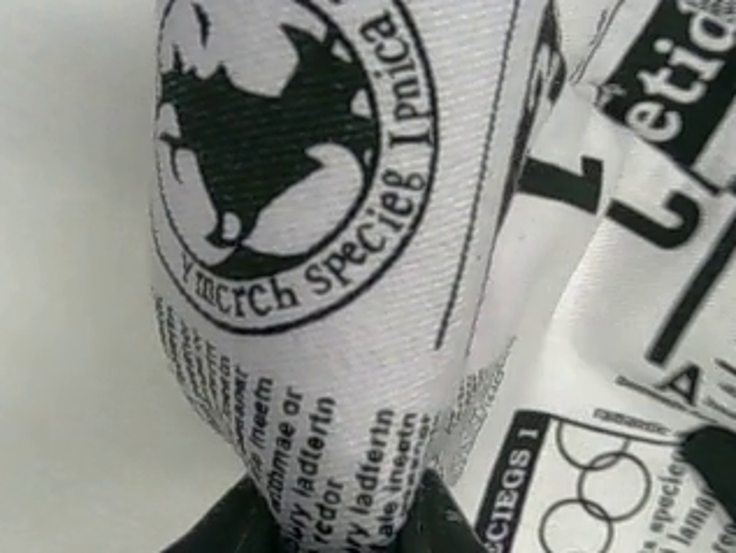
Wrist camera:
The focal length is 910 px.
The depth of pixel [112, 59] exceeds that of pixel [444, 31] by 7.8 inches.
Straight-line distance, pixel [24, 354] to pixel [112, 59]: 4.0 inches.
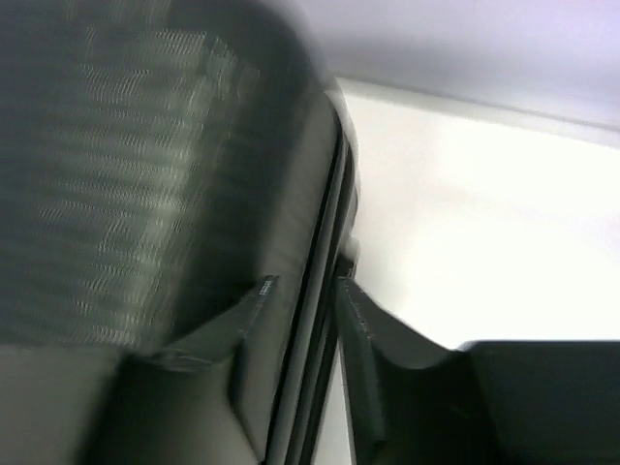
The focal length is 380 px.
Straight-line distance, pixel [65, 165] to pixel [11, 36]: 2.6 inches.
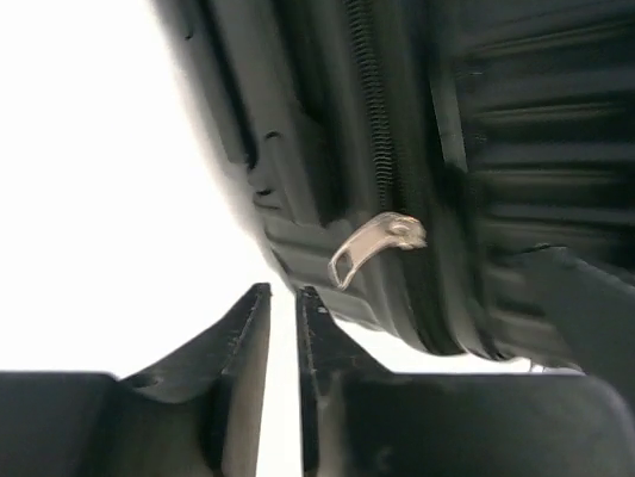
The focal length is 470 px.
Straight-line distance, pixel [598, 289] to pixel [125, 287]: 7.4 inches.
